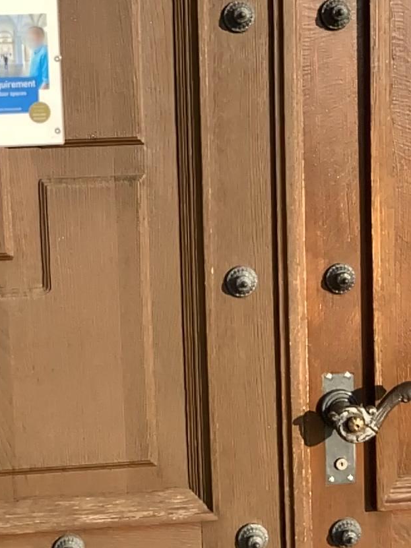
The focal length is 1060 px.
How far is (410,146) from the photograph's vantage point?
2.13m

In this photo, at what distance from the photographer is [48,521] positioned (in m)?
2.13

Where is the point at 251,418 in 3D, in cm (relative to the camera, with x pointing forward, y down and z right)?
(215, 29, 9)

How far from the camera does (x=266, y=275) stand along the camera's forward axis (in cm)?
210

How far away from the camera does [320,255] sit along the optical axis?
212 centimetres

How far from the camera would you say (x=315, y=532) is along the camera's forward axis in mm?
2219

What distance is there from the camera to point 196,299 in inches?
82.9

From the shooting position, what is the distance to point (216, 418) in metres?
2.15

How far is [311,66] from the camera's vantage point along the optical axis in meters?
2.06

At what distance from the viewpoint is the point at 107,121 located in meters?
2.01
